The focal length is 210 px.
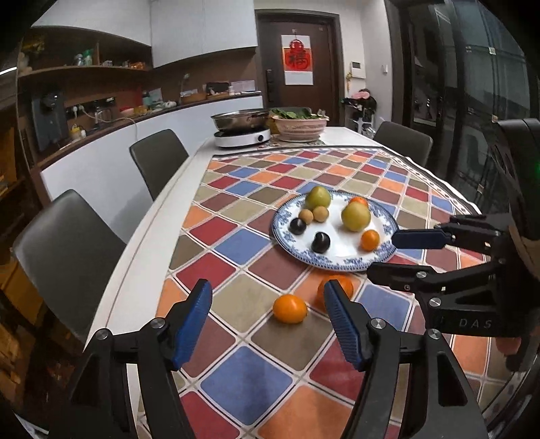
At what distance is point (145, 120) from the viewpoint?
1174mm

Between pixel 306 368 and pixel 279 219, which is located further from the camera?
pixel 279 219

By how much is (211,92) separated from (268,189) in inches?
73.67

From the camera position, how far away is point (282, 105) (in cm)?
213.7

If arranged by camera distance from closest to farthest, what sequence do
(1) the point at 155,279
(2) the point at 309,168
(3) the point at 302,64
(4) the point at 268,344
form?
(4) the point at 268,344 → (1) the point at 155,279 → (2) the point at 309,168 → (3) the point at 302,64

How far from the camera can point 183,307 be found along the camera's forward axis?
0.088m

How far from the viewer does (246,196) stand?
1.527ft

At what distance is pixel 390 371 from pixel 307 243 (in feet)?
0.880

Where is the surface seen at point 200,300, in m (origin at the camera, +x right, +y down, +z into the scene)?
(-0.035, 0.037, 0.099)

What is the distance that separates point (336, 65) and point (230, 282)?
8.602ft

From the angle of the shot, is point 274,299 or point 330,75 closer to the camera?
point 274,299

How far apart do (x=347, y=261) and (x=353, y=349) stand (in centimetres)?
21.5

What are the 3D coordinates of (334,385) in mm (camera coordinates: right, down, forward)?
(65, 151, 151)

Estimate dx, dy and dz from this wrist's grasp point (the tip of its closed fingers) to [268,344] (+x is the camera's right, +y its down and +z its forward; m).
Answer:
(0.001, 0.088, 0.067)

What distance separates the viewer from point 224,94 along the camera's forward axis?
173.4cm

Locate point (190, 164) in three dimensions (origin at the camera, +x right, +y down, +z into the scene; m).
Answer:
(-0.292, -0.247, 0.722)

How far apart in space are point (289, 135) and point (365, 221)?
0.642 meters

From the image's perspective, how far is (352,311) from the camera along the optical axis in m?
0.085

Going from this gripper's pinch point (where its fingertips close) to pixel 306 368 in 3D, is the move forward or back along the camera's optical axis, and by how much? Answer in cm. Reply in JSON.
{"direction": "forward", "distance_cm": 4.1}

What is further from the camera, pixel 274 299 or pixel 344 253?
pixel 344 253

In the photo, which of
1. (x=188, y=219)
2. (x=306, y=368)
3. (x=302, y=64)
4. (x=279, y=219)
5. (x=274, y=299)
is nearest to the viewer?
(x=306, y=368)

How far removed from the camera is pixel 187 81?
1.681 metres

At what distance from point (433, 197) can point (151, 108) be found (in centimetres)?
233.7

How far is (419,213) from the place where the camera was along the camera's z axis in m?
0.360

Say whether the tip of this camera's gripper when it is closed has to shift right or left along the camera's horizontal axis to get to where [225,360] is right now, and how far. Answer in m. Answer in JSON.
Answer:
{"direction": "left", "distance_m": 0.044}

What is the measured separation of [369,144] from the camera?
81.5 cm

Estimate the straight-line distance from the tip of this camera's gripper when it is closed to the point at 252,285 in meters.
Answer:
0.142
